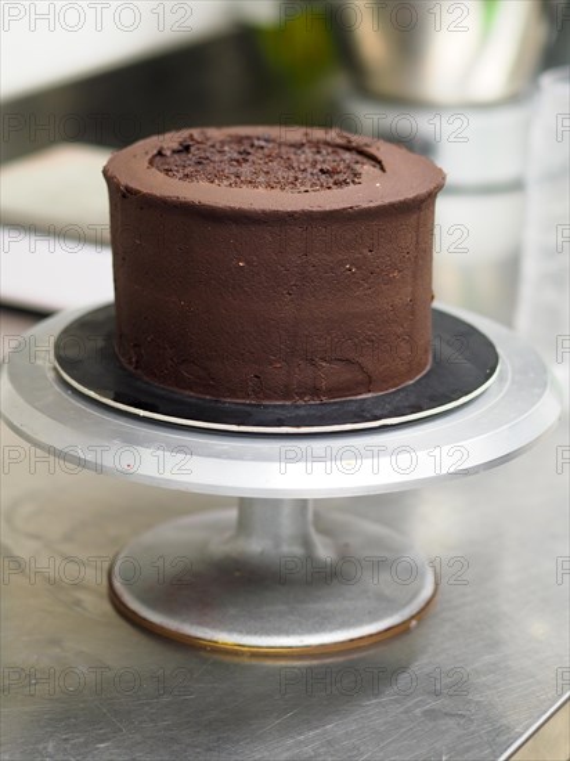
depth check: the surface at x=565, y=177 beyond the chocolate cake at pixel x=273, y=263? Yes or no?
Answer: yes
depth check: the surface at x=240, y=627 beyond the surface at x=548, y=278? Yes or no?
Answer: no
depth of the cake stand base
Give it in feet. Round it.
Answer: Its depth is about 4ft.
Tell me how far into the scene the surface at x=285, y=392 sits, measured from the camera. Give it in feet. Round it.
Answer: Close to 4ft.
